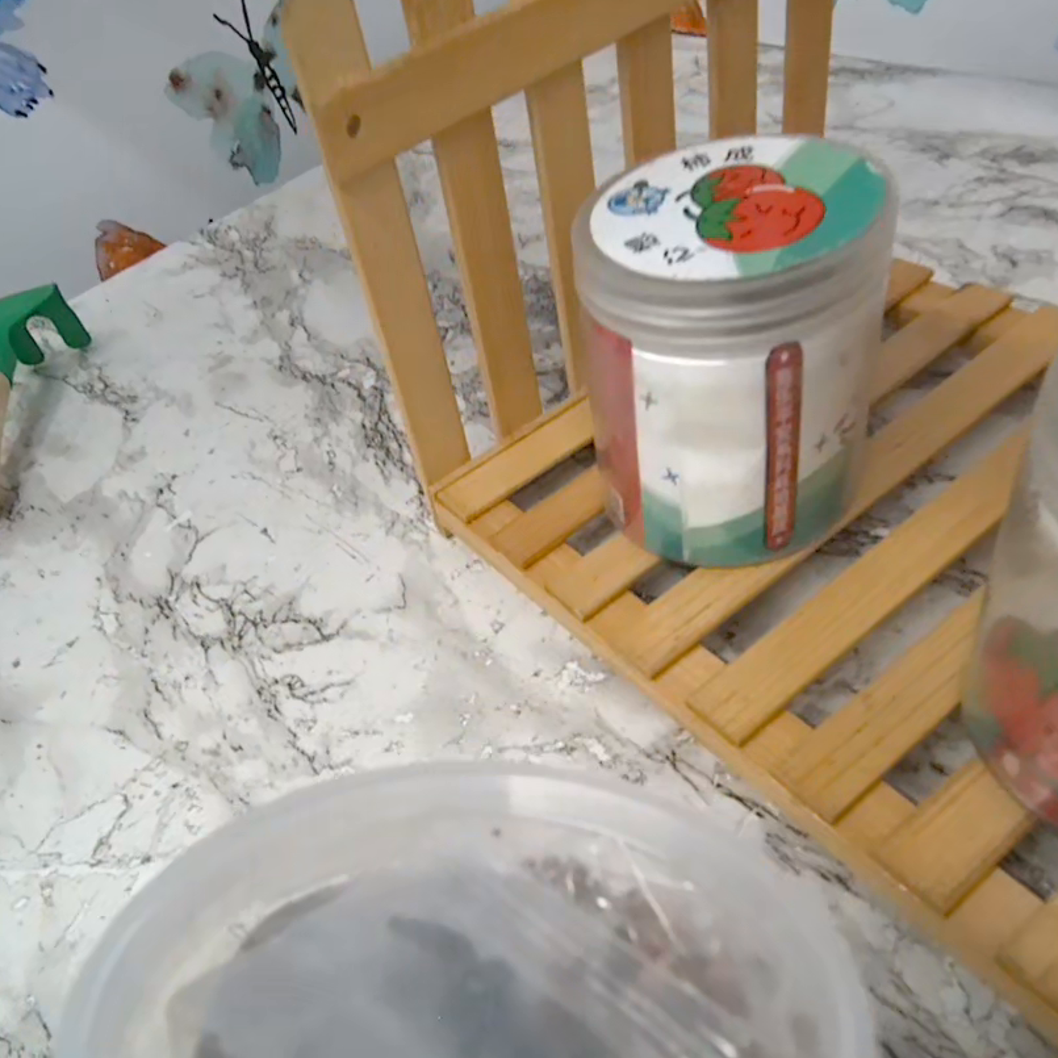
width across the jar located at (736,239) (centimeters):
8
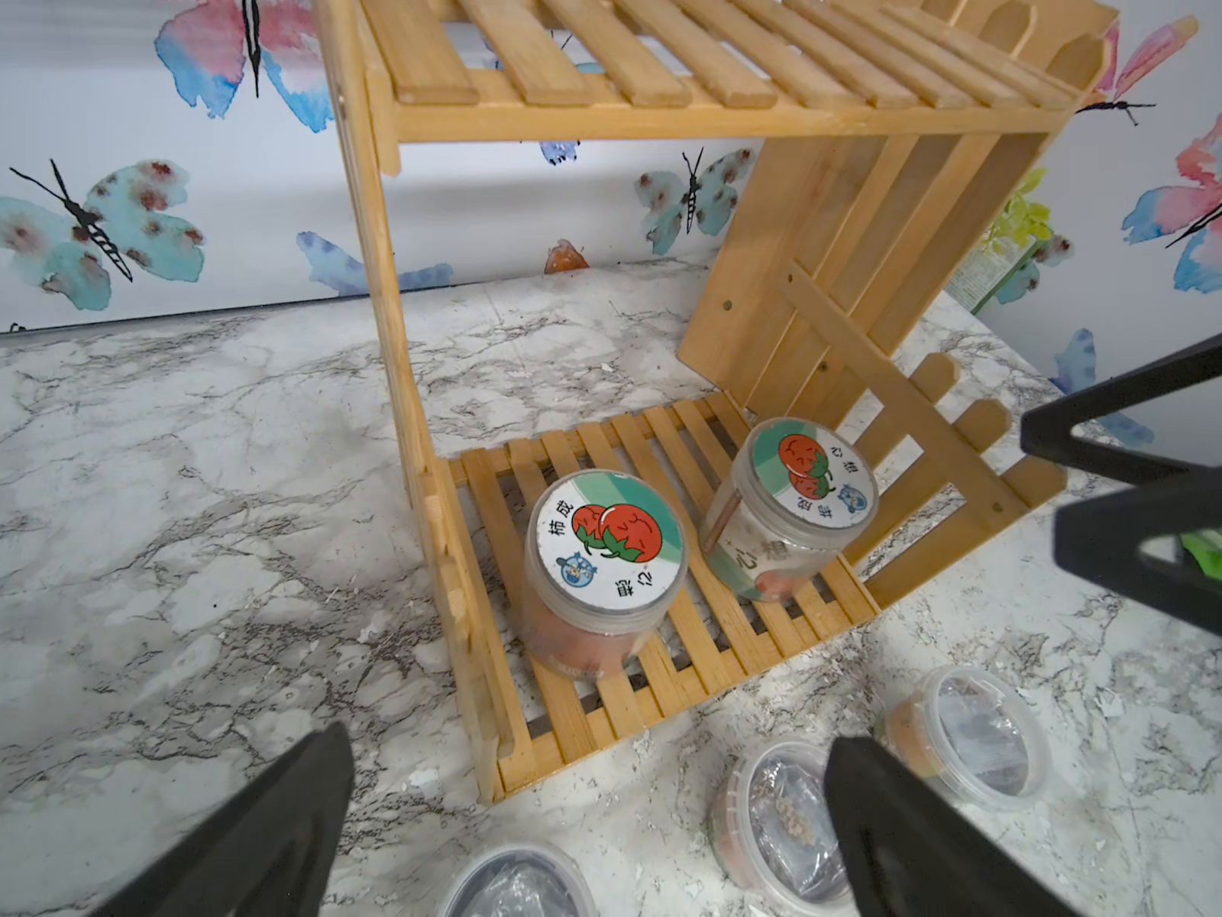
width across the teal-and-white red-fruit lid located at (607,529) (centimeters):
8
